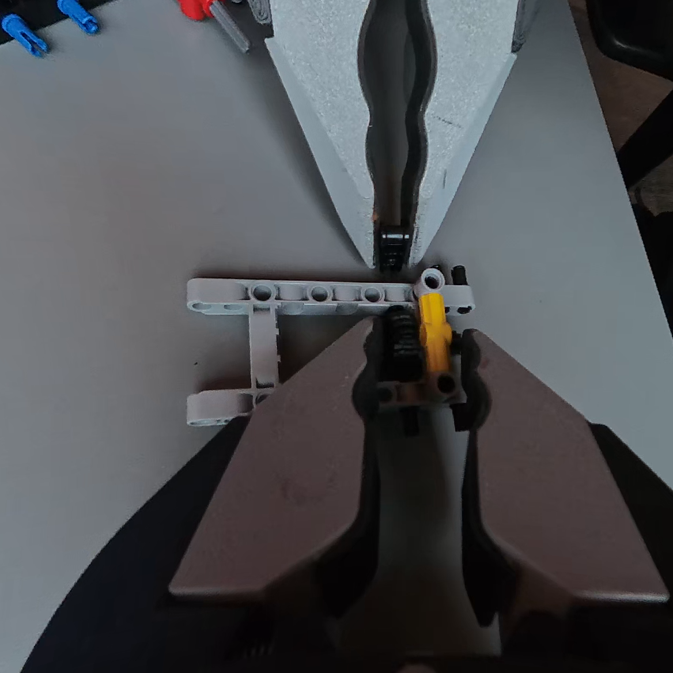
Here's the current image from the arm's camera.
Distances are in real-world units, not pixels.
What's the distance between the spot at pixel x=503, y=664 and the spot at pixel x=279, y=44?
Just about 5.3 inches.
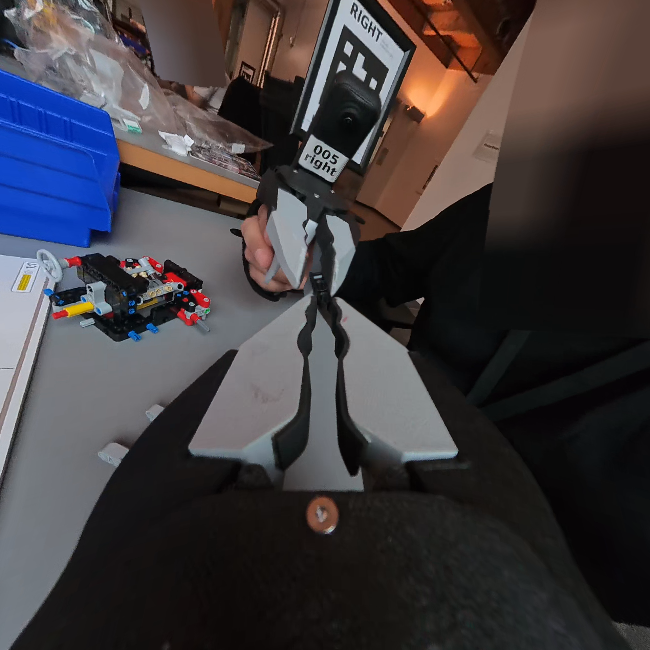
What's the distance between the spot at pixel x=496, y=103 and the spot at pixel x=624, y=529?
Just about 130.6 inches.
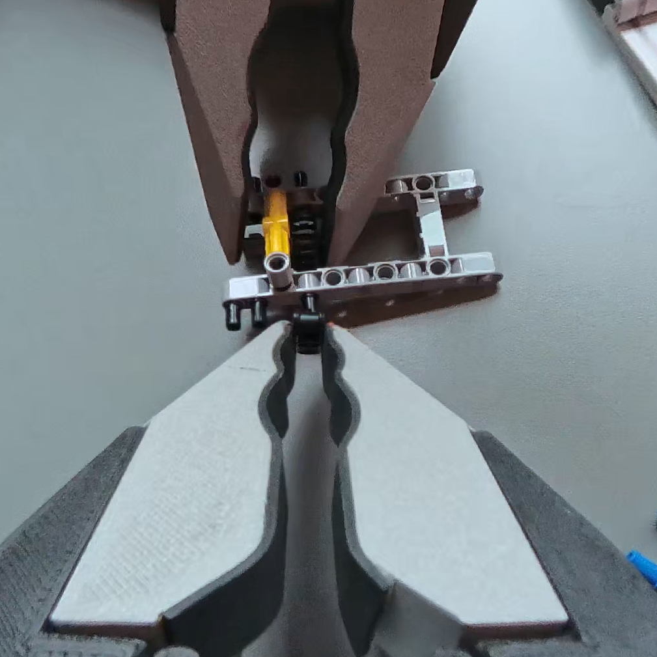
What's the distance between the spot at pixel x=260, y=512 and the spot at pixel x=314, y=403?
Just about 3.4 inches.
